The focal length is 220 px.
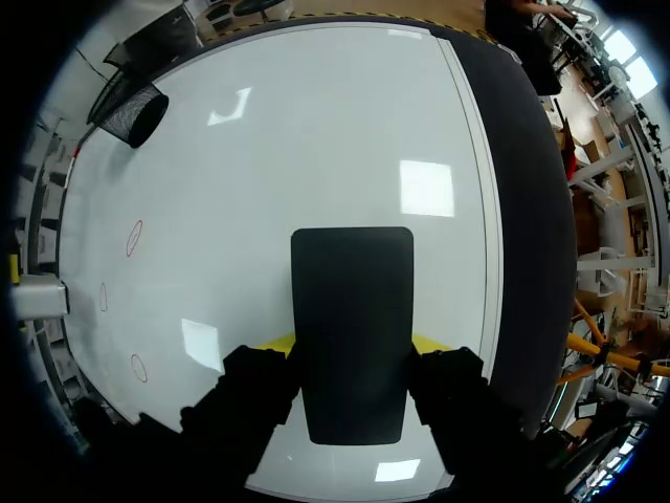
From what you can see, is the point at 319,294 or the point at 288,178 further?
the point at 288,178

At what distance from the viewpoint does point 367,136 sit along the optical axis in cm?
14.9

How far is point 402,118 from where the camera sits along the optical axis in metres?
0.150

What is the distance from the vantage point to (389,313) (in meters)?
0.086

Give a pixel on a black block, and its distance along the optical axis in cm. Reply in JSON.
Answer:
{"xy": [353, 315], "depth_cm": 8.6}

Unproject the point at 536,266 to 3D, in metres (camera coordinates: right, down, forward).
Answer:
(0.167, 0.013, 0.143)

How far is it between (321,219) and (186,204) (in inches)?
4.84

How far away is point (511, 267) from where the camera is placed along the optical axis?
143 millimetres

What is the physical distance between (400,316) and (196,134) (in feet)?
0.759

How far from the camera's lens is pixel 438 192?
14.6 cm

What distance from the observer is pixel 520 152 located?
0.487ft

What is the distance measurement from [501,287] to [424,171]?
0.354ft

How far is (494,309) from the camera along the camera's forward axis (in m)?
0.139

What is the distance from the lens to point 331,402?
0.277 feet

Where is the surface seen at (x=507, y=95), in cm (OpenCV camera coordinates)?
(18.0, -17.8, 15.2)

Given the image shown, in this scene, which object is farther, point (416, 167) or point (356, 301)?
point (416, 167)

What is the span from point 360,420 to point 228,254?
13.9 centimetres

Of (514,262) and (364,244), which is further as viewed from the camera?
(514,262)
